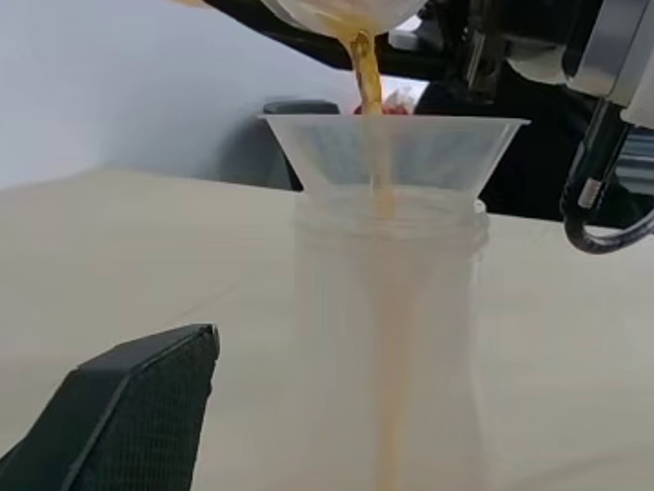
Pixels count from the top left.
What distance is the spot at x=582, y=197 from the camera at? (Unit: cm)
21.7 centimeters
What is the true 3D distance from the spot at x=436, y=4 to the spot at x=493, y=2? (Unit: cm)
2.5 centimeters
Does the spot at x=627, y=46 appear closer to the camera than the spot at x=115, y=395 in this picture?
nope
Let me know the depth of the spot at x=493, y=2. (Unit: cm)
18.7 centimeters
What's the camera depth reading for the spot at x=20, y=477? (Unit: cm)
6.4 centimeters
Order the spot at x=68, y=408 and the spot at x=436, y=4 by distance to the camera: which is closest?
the spot at x=68, y=408
